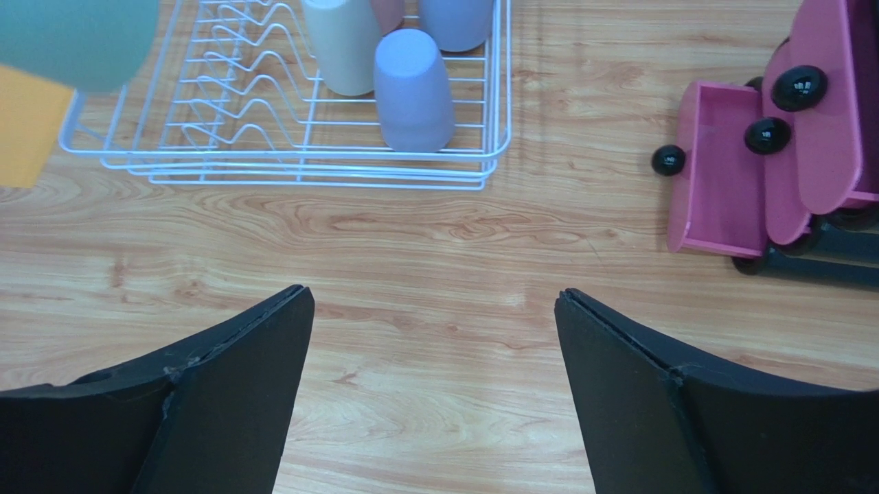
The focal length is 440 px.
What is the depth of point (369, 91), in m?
0.48
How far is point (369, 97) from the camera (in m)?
0.51
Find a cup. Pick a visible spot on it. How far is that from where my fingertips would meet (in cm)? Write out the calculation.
Where the fingertips would meet: at (431, 296), depth: about 14.9 cm
Cup: at (413, 86), depth: about 37.1 cm
Forward = object depth - fingertip depth = 37.1 - 14.9 = 22.2 cm
Right of the fingertips: about -1.6 cm
Down from the fingertips: about -15.0 cm
Straight-line distance = sqrt(forward^2 + right^2 + down^2) = sqrt(22.2^2 + (-1.6)^2 + (-15.0)^2) = 26.8 cm
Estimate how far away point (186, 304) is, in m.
0.46
